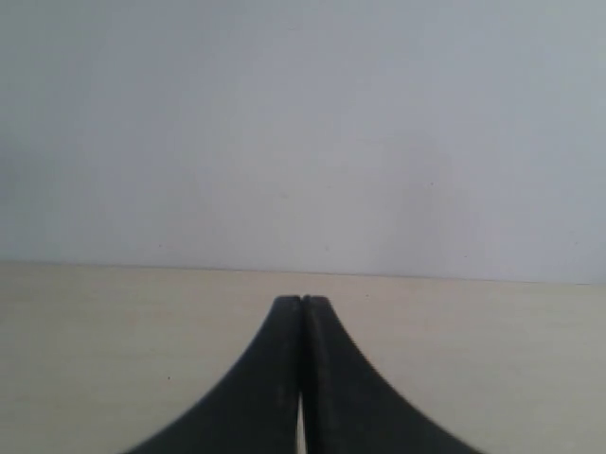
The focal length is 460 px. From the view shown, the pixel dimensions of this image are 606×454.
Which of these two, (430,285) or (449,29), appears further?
(430,285)

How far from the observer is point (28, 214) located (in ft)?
2.071

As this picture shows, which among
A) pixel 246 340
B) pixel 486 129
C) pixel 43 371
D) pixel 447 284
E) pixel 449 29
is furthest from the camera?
pixel 447 284

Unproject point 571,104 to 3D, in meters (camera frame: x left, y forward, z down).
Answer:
(-0.407, 0.709, -0.153)

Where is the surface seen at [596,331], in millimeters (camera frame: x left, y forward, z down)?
(-430, 687, 183)

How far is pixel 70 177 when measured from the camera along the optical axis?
2.040 feet

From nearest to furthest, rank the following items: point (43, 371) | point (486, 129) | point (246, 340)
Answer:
point (43, 371) → point (246, 340) → point (486, 129)

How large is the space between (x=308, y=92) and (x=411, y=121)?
15.9cm

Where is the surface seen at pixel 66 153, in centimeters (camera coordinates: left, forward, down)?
(30.4, 60.9, -6.8)

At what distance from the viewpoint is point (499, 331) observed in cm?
65.0

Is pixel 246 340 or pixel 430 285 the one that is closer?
pixel 246 340

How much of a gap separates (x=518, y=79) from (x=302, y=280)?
432 mm

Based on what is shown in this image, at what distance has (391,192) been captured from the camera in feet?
2.345

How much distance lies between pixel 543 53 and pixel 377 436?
2.414ft

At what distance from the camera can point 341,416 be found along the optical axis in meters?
0.067

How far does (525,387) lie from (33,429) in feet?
1.625

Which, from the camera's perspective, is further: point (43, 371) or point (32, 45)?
point (32, 45)

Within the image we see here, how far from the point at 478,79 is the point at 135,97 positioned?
1.540ft

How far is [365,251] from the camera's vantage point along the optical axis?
0.748 meters

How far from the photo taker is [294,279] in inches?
28.30

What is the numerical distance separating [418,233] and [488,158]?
15.5 centimetres

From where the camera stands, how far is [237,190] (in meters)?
0.670

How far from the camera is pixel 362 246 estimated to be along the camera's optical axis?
743 millimetres
